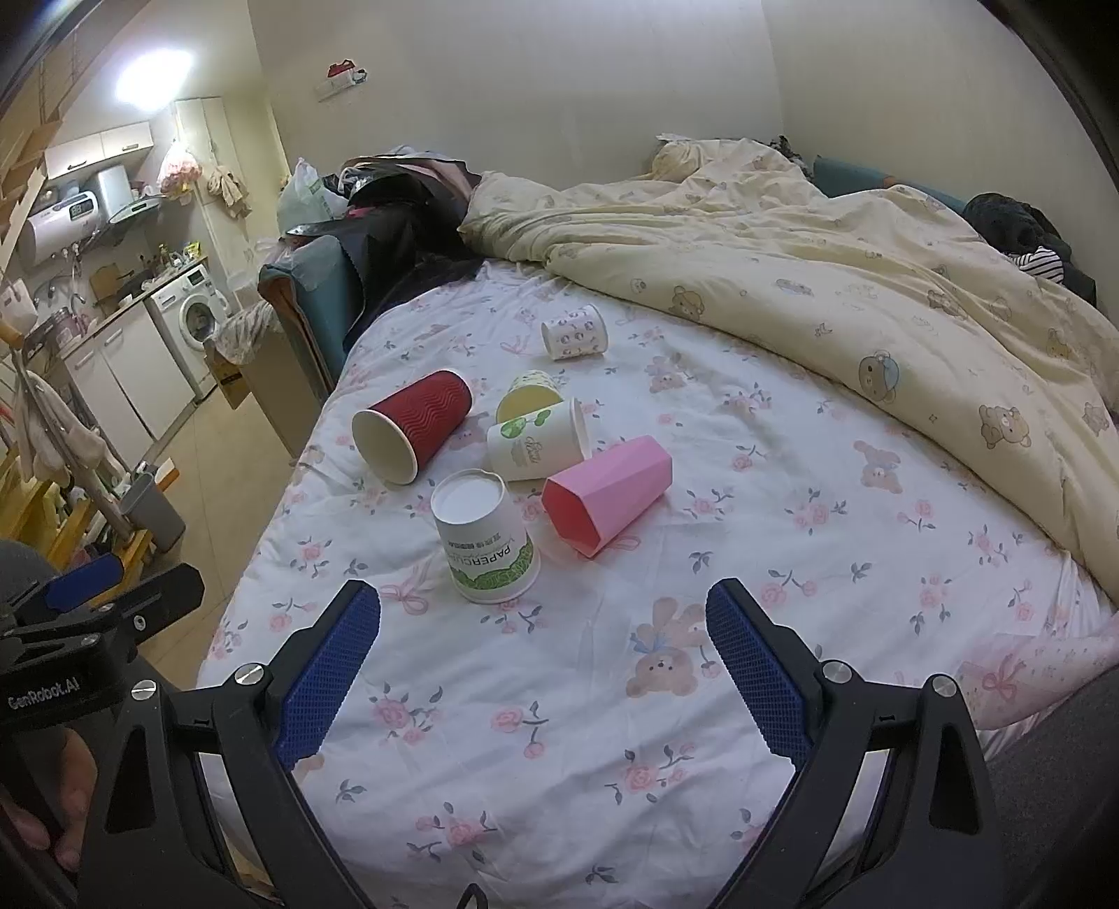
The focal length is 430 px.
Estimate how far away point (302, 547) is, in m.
0.364
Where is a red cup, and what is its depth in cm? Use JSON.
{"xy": [405, 427], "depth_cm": 38.5}
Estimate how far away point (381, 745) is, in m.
0.223
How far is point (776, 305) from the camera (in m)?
0.434
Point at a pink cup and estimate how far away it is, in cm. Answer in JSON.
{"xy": [592, 500], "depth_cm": 29.5}
